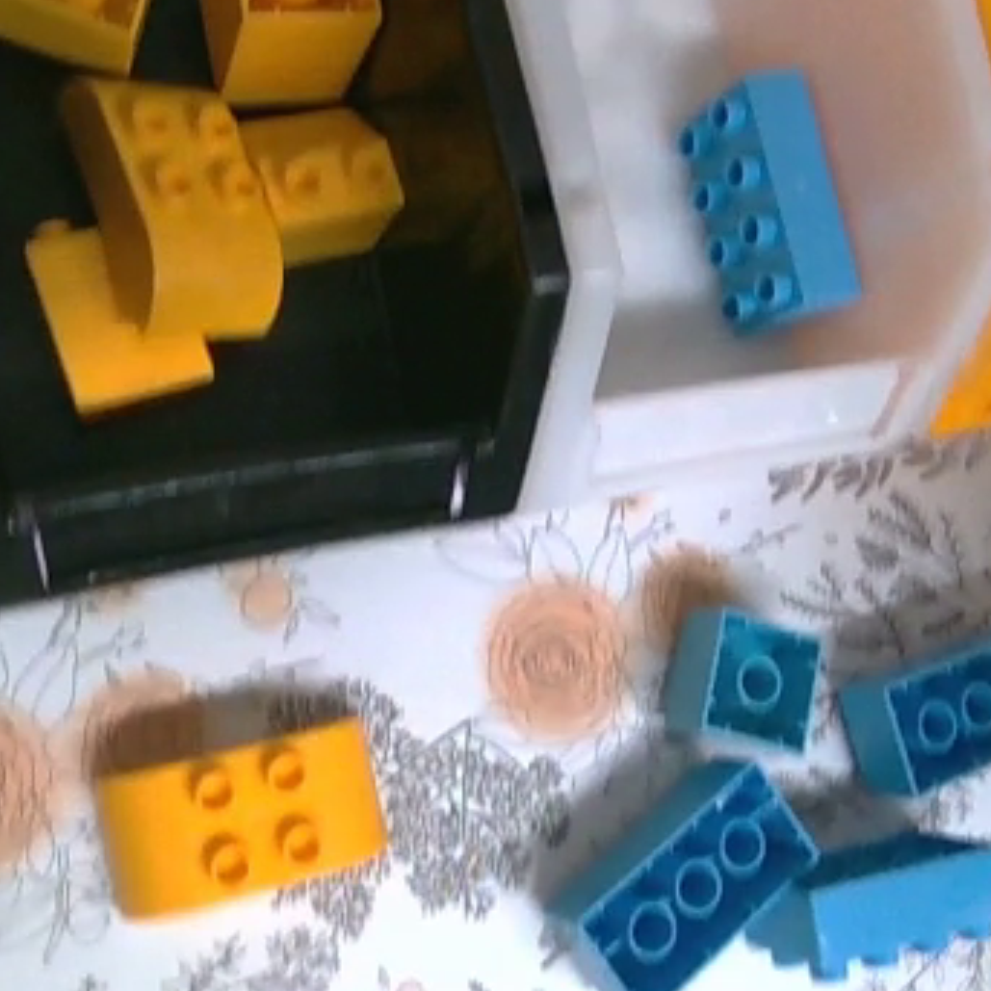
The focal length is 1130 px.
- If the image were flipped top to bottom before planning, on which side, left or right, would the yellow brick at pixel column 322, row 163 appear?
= left
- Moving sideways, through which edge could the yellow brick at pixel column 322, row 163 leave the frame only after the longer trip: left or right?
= right
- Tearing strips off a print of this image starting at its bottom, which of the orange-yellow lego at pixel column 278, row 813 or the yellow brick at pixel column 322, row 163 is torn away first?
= the orange-yellow lego
